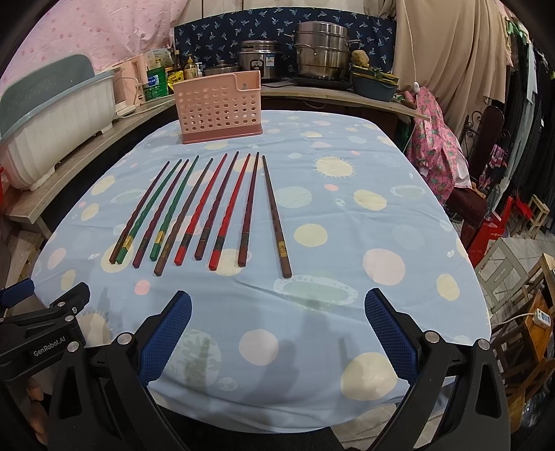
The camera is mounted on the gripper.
Operator: If you stretched a string from the pink holder near (219, 108) straight to point (389, 397), how long would it be? [centimeters] Digits only.
Robot: 51.2
Operator: Which is closer to the camera if you compare point (389, 397) and the chopsticks near (213, 211)?
Robot: point (389, 397)
Operator: How far does the pink holder near (219, 108) lie from the point of view of this shot? [centimeters] Digits only.
Robot: 37.9
Operator: Which one's nearer, point (310, 176) or point (241, 341)?
Robot: point (241, 341)
